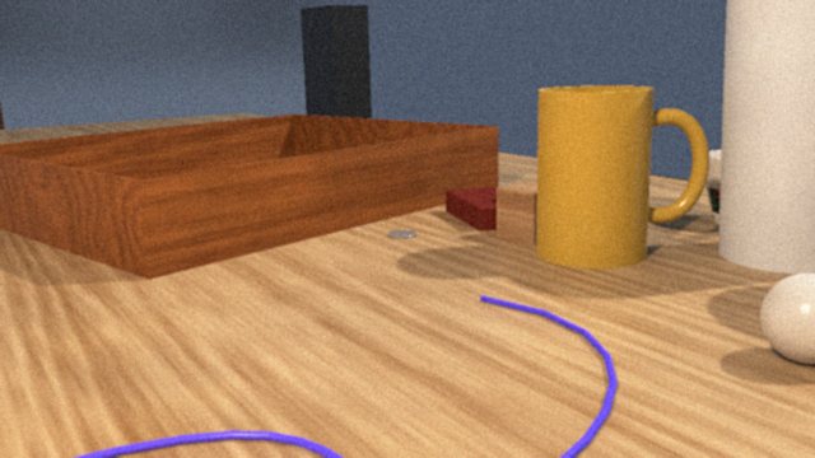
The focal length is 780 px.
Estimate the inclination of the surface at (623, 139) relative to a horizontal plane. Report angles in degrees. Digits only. 90
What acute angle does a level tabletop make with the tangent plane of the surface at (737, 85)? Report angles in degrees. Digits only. 88
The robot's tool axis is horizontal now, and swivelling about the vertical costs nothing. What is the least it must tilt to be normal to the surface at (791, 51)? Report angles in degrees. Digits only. 2
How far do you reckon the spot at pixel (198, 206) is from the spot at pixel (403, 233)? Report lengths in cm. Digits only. 14.6
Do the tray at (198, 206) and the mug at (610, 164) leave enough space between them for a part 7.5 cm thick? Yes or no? Yes
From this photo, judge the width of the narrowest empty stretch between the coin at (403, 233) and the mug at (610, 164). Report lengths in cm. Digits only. 9.0
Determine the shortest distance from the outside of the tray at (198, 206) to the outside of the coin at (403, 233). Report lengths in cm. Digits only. 3.6
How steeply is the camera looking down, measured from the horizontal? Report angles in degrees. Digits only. 13
